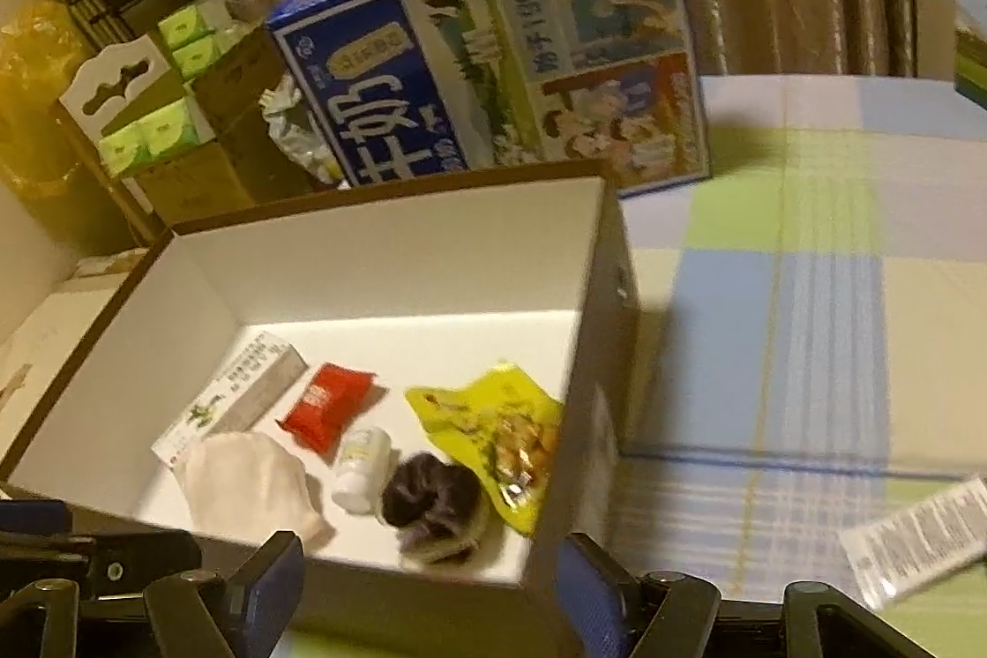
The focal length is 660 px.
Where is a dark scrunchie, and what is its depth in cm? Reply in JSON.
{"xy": [432, 497], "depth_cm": 33.8}
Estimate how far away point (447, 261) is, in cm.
42.8
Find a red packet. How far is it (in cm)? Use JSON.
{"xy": [331, 407], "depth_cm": 42.2}
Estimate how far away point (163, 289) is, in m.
0.475
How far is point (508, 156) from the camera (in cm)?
46.6
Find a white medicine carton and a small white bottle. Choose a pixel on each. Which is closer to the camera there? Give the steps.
White medicine carton: pixel (238, 396), depth: about 45.3 cm
Small white bottle: pixel (363, 468), depth: about 37.6 cm
Compare the depths: 37.6 < 45.3
Closer to the camera: small white bottle
